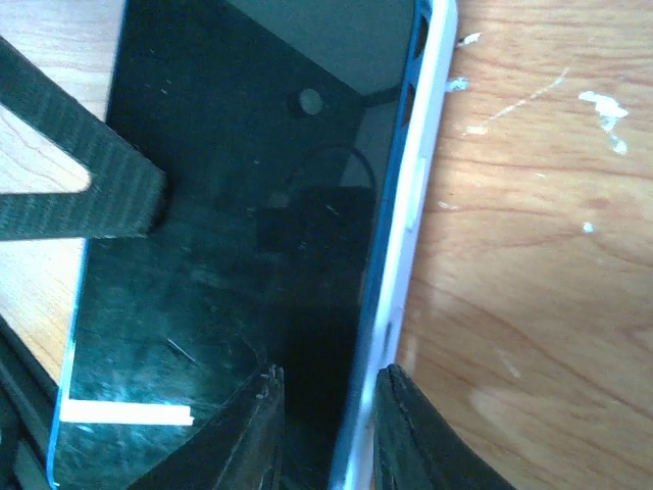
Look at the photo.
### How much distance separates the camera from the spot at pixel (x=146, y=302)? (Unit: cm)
9.7

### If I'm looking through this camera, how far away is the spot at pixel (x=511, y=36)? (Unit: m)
0.093

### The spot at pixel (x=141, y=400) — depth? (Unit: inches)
3.9

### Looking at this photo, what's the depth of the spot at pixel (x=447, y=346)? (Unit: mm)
97

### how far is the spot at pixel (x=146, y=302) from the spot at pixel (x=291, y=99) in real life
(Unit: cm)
6.1

